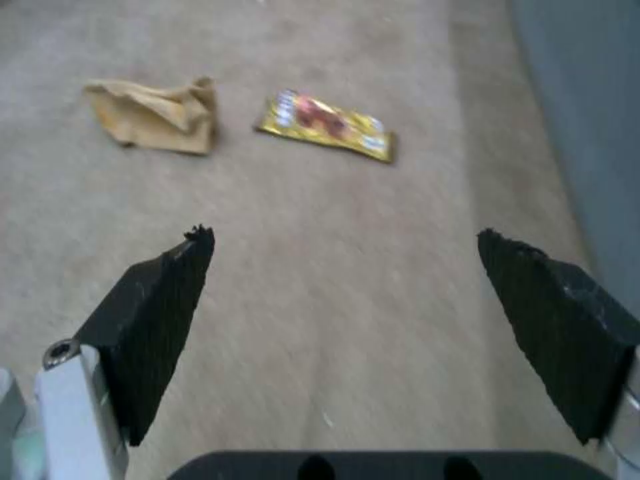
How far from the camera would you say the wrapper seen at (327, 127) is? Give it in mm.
Roughly 476 mm from the viewpoint.
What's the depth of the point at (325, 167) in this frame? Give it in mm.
It's roughly 444 mm from the lens.
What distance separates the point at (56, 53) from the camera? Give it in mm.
Somewhere near 606 mm.
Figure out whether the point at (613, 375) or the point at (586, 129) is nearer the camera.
The point at (613, 375) sits closer.
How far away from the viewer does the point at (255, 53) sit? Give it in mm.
It's roughly 605 mm from the lens.
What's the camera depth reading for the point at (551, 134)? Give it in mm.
Estimated at 477 mm.
